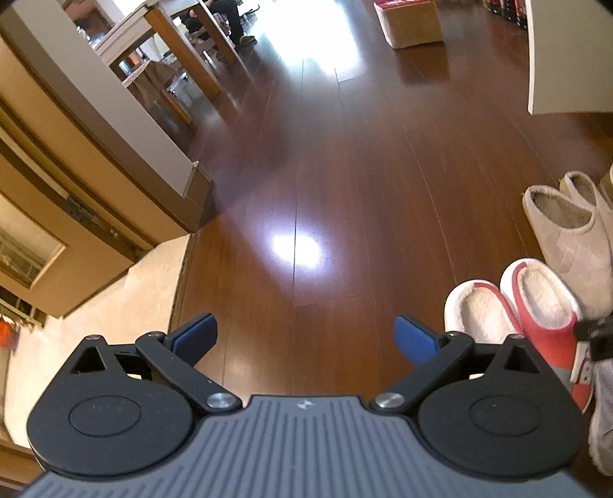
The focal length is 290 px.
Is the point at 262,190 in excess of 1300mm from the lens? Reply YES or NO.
NO
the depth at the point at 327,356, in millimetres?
447mm
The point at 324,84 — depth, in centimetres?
92.8cm
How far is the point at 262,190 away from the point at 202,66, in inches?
42.2in
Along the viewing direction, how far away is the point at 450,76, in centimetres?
69.3cm
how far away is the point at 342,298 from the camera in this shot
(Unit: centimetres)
48.9cm
